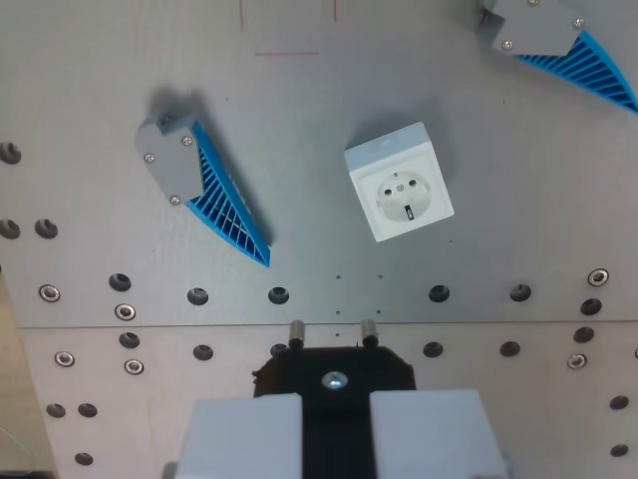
pixel 23,350 depth estimate:
21.7 inches
pixel of the drilled metal plate:
90,90
depth reading for pixel 481,377:
22.5 inches
